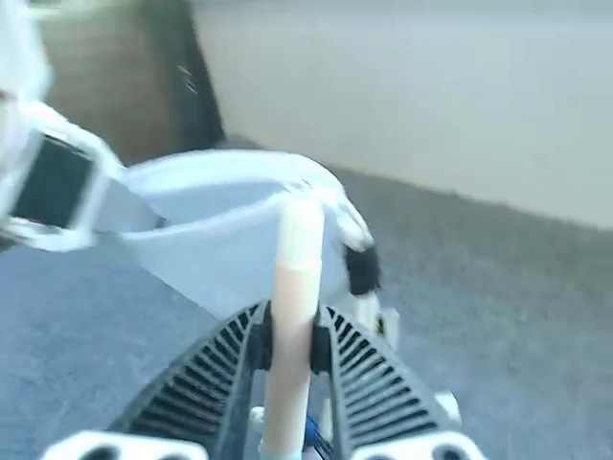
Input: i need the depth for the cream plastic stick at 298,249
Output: That's 120 mm.
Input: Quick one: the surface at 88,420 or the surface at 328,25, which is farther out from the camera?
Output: The surface at 328,25 sits farther back.
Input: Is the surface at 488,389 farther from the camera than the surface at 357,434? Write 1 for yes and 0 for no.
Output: 1
